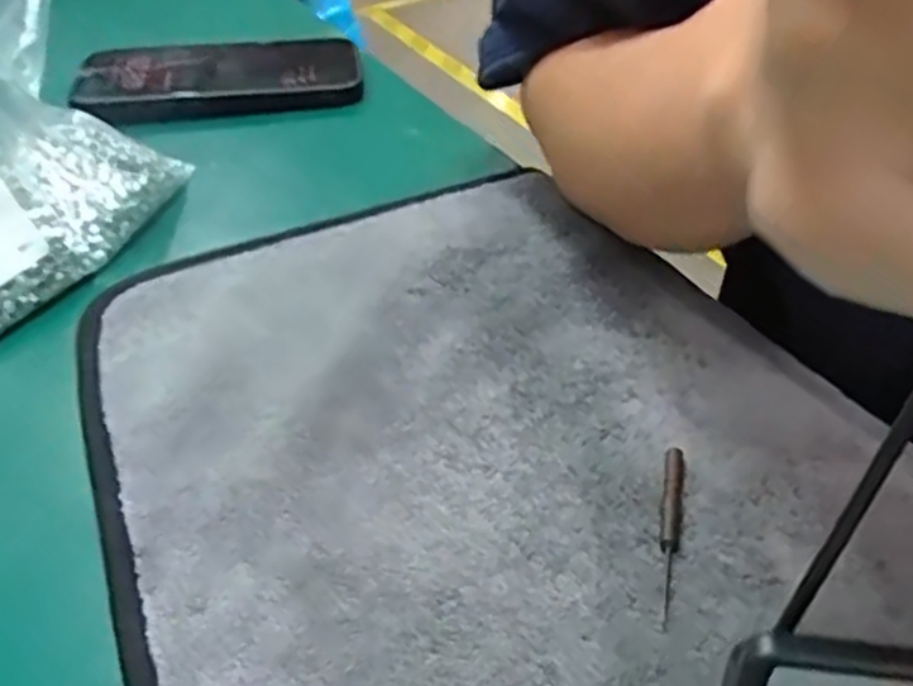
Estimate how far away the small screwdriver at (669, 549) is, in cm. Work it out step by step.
Edge pixels: (675, 447), (665, 630)
Real size across the line of sight: about 5.0 cm
Size in pixels = sqrt((675 - 665)^2 + (630 - 447)^2) = 183 px
Focal length: about 890 px
Distance = focal length * real size / size in pixels = 890 * 5.0 / 183 = 24.3 cm
